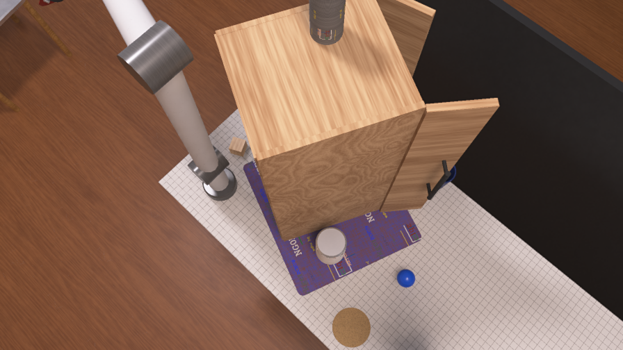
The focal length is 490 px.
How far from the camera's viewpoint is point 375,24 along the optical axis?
0.787 m

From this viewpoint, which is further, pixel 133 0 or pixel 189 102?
pixel 189 102

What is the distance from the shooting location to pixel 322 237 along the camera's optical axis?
1169mm

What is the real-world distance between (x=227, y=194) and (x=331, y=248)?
0.319m

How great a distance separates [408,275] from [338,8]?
72.8 cm

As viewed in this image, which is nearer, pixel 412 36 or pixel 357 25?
pixel 357 25

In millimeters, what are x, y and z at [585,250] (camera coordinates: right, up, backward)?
(833, -229, -1499)

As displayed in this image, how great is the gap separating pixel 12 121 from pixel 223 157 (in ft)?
5.982

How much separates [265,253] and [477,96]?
0.700 metres

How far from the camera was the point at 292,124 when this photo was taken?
73.2 centimetres

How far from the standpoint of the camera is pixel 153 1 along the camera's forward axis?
266.5 centimetres

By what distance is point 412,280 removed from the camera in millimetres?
1205

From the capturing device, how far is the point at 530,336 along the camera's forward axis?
1198 millimetres

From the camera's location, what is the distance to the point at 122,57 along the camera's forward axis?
0.629 meters

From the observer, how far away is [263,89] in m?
0.752

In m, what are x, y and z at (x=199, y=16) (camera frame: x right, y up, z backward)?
(-0.595, 0.847, -2.630)

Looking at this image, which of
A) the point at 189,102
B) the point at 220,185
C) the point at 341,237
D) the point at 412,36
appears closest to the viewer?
the point at 189,102
